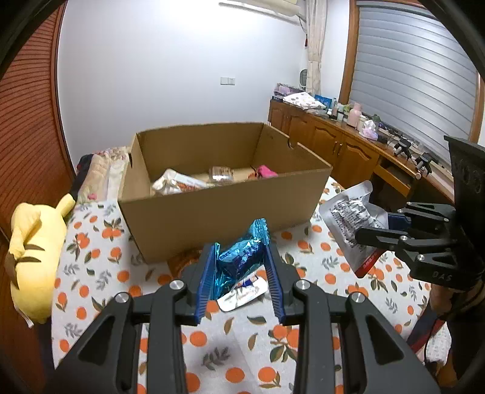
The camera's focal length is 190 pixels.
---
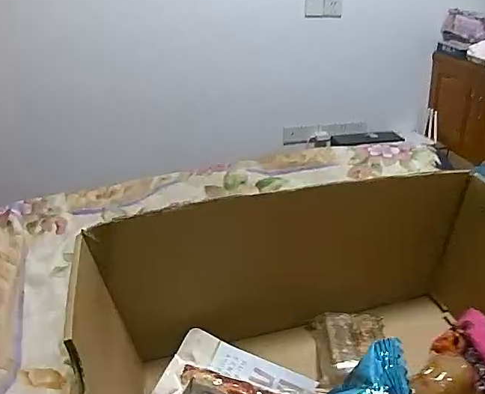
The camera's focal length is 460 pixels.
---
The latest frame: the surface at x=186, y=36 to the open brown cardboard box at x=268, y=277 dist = 171 cm
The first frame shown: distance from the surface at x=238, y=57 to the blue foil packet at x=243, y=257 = 222 cm
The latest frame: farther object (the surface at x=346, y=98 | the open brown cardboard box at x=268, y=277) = The surface at x=346, y=98
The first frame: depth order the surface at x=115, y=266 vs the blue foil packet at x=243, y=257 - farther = The surface at x=115, y=266
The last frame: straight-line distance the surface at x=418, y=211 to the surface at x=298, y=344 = 14 cm
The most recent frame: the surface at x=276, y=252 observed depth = 33 cm
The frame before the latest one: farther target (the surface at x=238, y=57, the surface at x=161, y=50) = The surface at x=238, y=57
